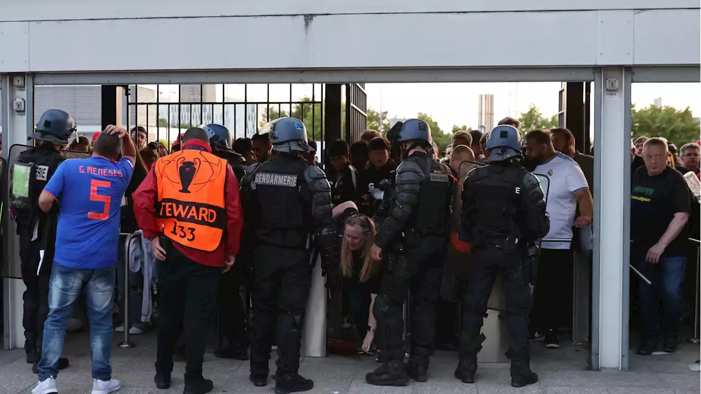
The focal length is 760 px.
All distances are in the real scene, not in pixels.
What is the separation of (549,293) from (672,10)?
2.57 metres

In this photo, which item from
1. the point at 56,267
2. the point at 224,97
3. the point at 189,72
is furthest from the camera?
the point at 224,97

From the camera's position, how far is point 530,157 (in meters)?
6.64

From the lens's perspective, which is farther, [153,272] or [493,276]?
[153,272]

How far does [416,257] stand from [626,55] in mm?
2182

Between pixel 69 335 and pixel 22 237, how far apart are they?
1.63 m

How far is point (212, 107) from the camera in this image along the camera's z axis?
1097 cm

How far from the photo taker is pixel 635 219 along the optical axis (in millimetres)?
6738

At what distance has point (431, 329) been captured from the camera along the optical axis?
221 inches

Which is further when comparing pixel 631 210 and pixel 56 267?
pixel 631 210

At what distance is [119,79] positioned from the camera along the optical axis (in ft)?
20.8

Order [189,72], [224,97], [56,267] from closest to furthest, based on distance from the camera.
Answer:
[56,267] < [189,72] < [224,97]

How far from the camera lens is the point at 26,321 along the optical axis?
19.6ft

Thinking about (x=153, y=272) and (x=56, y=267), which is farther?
(x=153, y=272)

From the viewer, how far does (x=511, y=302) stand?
5.55m

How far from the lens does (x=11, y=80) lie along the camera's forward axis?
21.6 ft

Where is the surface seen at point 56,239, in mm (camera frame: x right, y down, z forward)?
(-2013, 289, 5230)

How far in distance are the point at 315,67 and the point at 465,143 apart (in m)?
2.07

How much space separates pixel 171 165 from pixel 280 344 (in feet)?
4.82

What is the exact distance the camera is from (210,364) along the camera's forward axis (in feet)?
20.2

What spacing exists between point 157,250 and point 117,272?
73.9 inches

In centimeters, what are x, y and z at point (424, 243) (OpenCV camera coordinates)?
(53, 33, 549)

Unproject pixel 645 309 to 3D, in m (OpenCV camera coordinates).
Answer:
(2.58, 0.98, 6.67)
